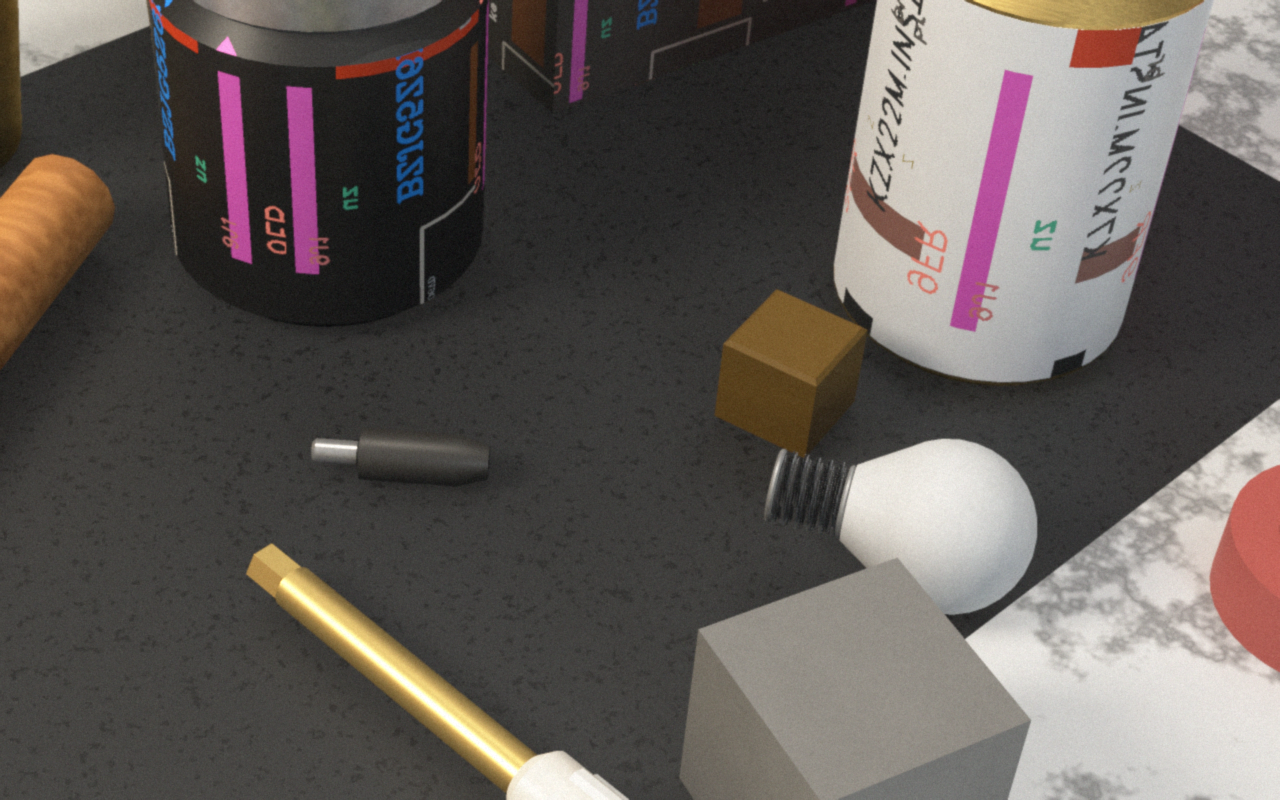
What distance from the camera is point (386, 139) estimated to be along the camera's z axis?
48.9cm

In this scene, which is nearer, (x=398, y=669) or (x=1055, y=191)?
(x=398, y=669)

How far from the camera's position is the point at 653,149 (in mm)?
593

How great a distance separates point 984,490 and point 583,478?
97 millimetres

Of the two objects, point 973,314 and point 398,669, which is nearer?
point 398,669

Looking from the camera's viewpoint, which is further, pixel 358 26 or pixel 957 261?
pixel 957 261

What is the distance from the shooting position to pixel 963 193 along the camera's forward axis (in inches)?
19.28

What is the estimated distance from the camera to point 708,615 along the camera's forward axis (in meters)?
0.467

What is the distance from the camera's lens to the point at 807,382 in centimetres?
49.0

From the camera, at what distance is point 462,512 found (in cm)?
48.5

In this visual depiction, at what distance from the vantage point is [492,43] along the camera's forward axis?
0.615 metres

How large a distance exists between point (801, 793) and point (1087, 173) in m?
0.172

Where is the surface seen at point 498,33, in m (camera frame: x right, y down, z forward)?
(-0.040, -0.104, 0.610)

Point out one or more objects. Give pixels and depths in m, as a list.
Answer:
- cube (790, 372): 0.492 m

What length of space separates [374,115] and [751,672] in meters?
0.164

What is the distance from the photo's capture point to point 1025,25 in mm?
457

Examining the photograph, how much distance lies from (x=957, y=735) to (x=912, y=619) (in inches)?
1.11

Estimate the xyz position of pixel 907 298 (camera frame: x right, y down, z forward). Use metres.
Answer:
(0.064, -0.024, 0.516)
